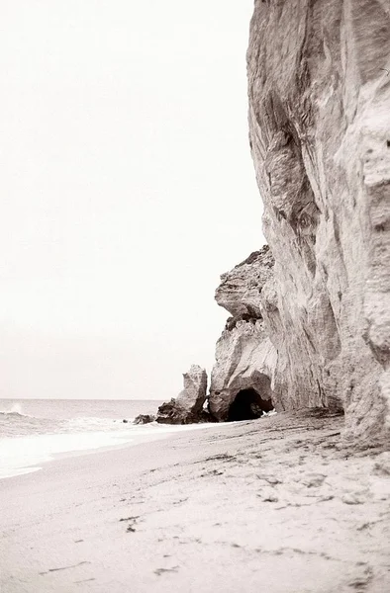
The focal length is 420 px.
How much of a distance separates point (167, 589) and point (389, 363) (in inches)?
89.3

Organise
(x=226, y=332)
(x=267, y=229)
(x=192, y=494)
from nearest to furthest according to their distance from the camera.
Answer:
(x=192, y=494) < (x=267, y=229) < (x=226, y=332)

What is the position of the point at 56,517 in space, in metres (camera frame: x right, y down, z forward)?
(-1.02, 1.63, 3.07)

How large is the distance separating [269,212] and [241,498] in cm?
609

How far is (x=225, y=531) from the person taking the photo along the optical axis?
2.30 m

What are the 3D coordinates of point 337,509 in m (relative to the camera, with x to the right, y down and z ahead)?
(0.80, 1.20, 2.34)

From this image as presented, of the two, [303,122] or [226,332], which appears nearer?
[303,122]

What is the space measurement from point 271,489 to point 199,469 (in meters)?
1.14

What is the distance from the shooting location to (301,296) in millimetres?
7477

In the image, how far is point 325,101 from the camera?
4.54 metres

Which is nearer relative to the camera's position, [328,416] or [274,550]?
[274,550]

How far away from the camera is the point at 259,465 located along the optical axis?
136 inches

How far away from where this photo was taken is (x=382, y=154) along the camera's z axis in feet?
11.3

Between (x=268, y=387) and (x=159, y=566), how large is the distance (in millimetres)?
20838

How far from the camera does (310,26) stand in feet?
15.9

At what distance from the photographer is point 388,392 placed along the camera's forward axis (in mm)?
3203

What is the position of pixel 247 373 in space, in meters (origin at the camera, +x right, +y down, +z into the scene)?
(2.85, 4.13, 22.39)

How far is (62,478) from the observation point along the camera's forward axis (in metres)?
4.88

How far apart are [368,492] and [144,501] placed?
156cm

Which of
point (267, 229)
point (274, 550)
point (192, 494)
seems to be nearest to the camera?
point (274, 550)

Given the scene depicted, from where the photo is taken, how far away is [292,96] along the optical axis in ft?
17.8

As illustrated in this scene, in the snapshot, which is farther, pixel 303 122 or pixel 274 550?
pixel 303 122

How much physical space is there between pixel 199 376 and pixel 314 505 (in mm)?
22153
